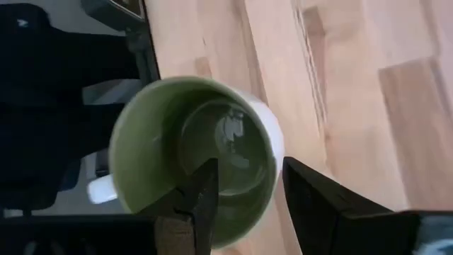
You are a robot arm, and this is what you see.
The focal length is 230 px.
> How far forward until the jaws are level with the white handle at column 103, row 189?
Around 0.028 m to go.
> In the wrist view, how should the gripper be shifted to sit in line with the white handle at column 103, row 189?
About 0.093 m left and 0.033 m down.
